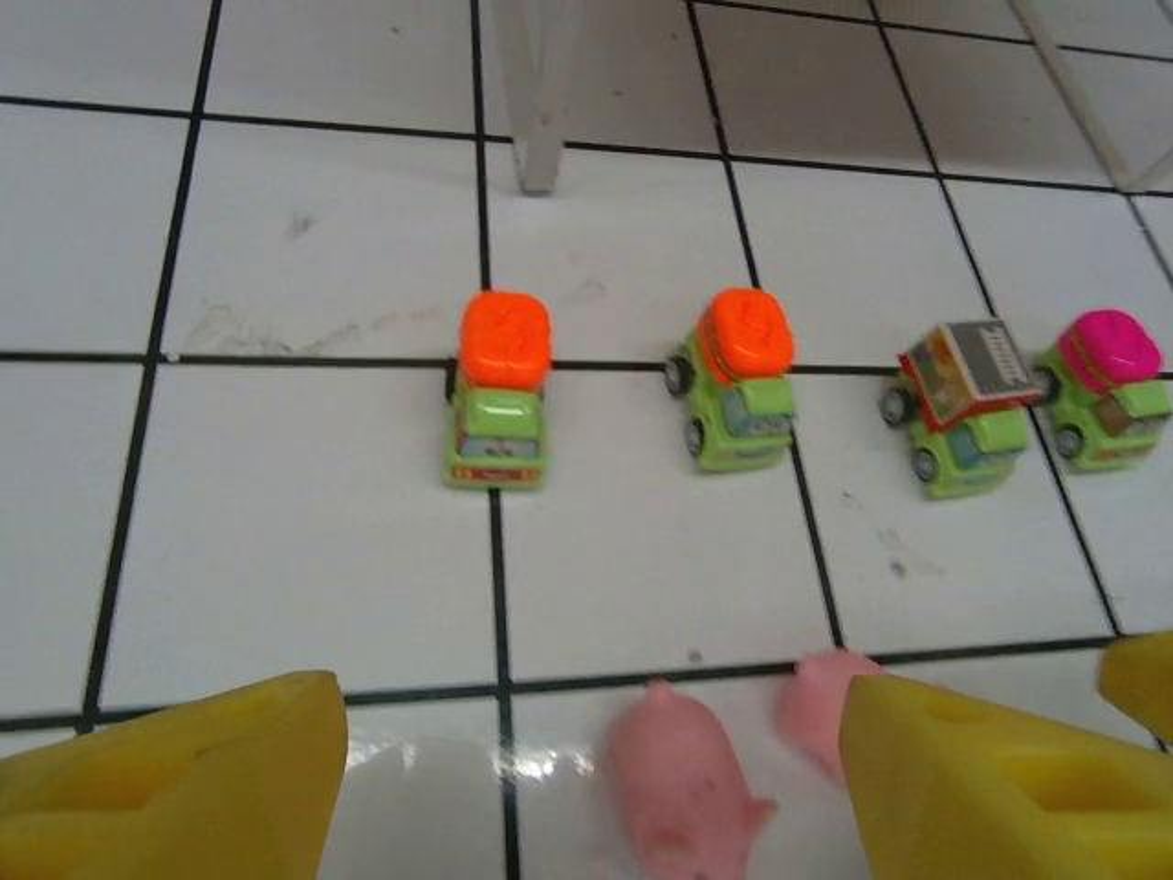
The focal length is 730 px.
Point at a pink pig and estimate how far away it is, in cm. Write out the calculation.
Position in the image: (690, 814)
Opposite edges: (628, 830), (734, 755)
Apparent size = √((734 − 628)² + (830 − 755)²) = 130 px
True size ≈ 3.1 cm
Depth = focal length × true size ÷ apparent size = 730 × 3.1 ÷ 130 = 17.4 cm
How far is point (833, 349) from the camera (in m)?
0.26
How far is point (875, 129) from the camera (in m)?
0.32
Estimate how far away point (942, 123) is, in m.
0.33
